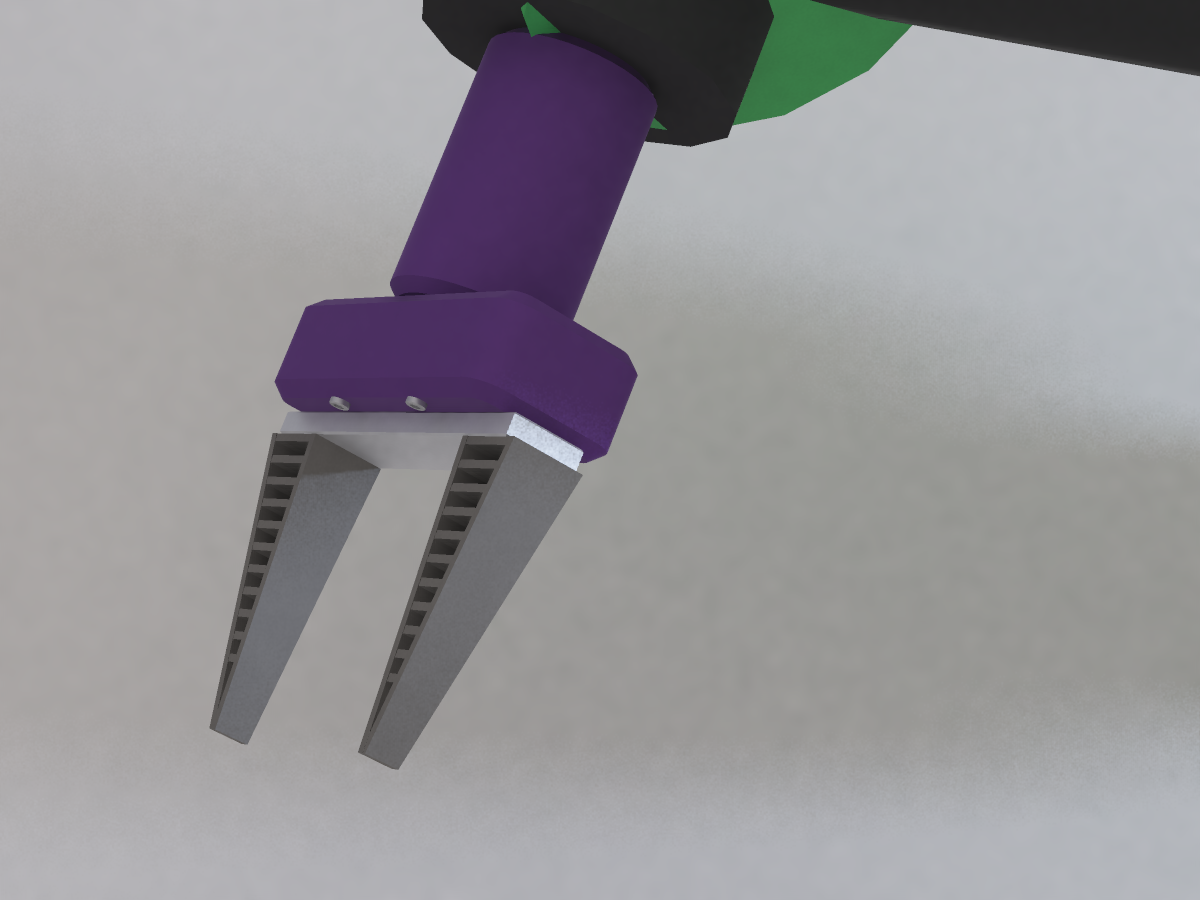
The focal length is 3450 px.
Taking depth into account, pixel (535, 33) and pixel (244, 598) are 0.151 meters apart.
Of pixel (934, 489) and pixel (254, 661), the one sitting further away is pixel (934, 489).
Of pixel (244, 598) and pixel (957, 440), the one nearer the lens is pixel (244, 598).
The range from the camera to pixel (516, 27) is 0.816 meters.
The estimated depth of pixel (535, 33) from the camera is 0.807 meters.
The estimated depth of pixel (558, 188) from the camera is 0.798 meters.
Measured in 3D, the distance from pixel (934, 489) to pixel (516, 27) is 0.230 meters.
